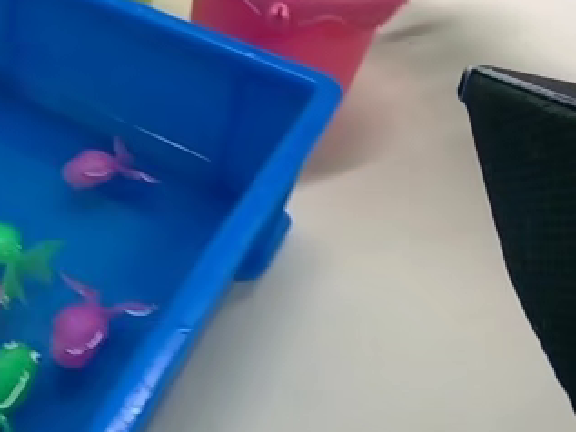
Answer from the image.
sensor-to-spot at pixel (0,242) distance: 26.0 cm
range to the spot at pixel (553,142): 8.1 cm
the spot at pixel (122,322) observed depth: 25.8 cm
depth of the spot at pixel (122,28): 29.4 cm
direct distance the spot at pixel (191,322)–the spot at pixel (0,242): 10.6 cm
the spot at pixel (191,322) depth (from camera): 19.4 cm
